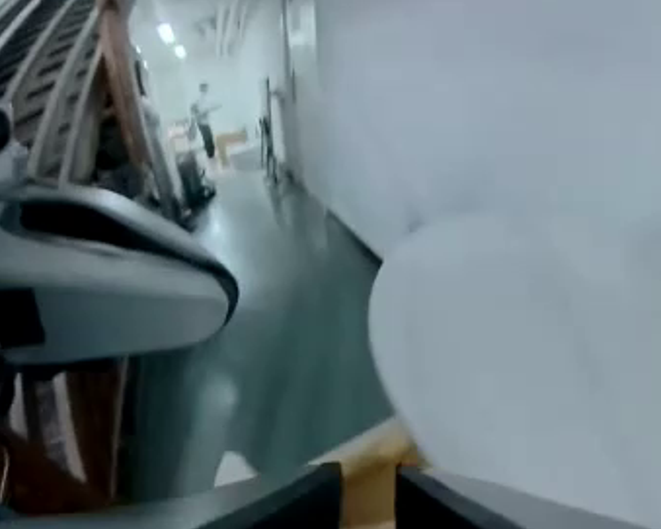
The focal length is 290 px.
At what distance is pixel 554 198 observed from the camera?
2.336 ft

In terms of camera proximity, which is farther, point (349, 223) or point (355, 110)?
point (349, 223)

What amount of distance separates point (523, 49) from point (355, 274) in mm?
1557

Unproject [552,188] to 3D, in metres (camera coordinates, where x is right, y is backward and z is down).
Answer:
(0.626, -0.712, -0.240)

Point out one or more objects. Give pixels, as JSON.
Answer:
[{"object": "drawer", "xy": [377, 447]}]

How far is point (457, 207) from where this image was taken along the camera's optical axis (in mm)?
1154

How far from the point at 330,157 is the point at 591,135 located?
2.12m

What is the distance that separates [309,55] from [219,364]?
271.8 centimetres

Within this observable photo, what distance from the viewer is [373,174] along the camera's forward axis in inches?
71.79

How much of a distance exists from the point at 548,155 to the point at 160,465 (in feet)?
5.67

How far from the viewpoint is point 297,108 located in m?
3.28

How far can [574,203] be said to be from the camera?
65.3 cm

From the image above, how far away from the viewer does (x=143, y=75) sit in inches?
91.56

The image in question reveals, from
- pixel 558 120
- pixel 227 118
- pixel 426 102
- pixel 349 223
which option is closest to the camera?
pixel 558 120

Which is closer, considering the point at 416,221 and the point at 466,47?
the point at 466,47

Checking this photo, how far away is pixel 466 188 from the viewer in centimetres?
107.7

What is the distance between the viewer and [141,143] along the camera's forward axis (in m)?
2.01

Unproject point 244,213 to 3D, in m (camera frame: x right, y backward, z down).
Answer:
(-0.859, -2.975, -0.515)
